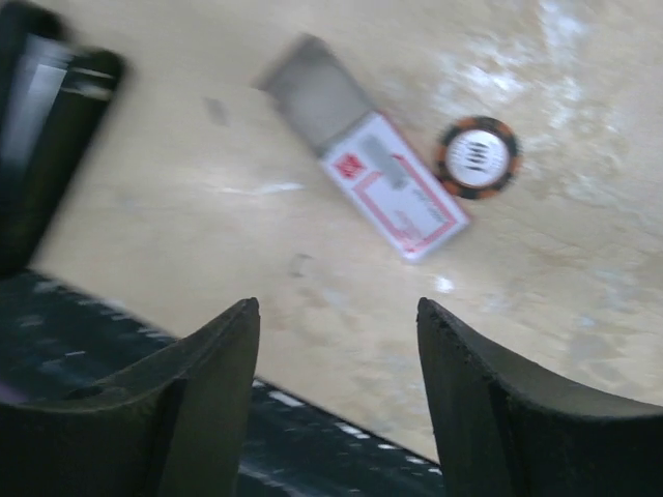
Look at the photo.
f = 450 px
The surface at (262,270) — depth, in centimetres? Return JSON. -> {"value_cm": 25.9}
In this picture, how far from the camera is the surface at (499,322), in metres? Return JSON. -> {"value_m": 0.242}
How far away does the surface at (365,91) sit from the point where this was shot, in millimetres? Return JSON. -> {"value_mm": 219}
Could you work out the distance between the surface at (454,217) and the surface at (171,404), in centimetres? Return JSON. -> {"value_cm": 17.0}
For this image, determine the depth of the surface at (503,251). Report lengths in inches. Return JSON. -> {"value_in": 9.0}
